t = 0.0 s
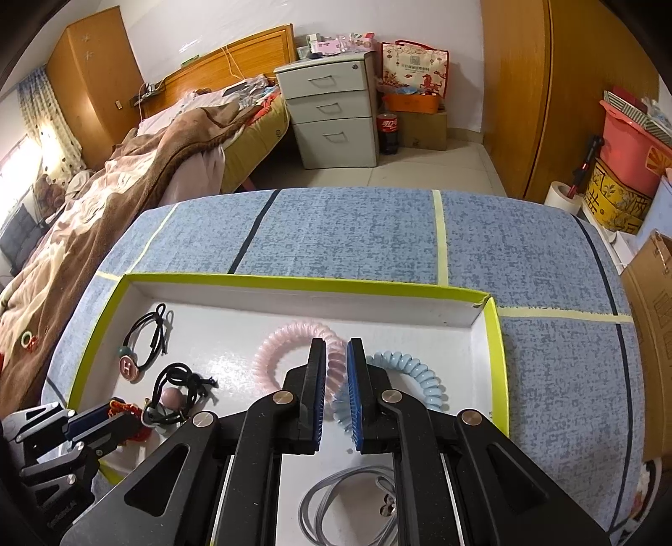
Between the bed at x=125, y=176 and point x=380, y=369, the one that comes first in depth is point x=380, y=369.
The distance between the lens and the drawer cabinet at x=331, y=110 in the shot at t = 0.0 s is 952 millimeters.
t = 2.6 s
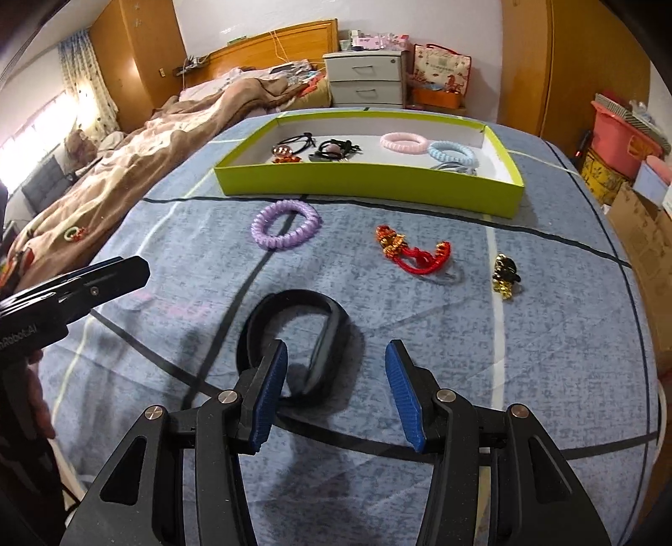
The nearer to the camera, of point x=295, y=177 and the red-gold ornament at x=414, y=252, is the red-gold ornament at x=414, y=252.
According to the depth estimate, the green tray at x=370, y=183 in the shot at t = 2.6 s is 187 millimeters from the camera.
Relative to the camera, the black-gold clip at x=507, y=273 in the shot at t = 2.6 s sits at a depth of 131 millimeters.
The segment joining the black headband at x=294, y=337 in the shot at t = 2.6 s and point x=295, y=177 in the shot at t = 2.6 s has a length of 132 millimeters.
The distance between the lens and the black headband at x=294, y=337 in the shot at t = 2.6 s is 136 millimeters.
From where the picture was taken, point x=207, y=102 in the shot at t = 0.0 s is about 1050 millimeters away.
